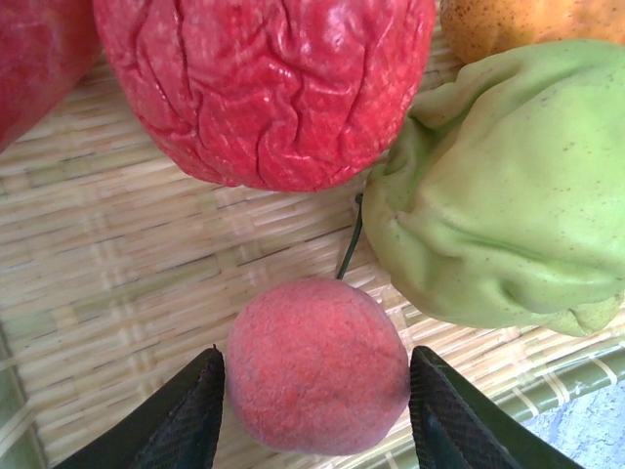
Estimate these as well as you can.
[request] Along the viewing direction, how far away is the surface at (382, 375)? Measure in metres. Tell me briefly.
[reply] The distance from the camera to the surface at (382, 375) is 0.082 m.
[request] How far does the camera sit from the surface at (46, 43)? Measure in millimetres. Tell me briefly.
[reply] Seen from the camera, the surface at (46, 43) lies at a depth of 65 mm.
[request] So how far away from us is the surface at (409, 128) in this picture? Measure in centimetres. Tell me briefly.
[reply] The distance from the camera to the surface at (409, 128) is 9.3 cm.
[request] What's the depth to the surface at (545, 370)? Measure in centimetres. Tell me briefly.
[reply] The surface at (545, 370) lies at roughly 12.5 cm from the camera.
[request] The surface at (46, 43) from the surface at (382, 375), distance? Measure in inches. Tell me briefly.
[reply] From the surface at (46, 43) to the surface at (382, 375) it is 3.5 in.
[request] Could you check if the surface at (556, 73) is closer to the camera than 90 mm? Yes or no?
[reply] yes
